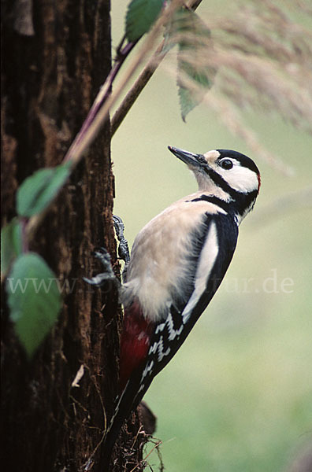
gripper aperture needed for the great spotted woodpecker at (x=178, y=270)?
0.073 m
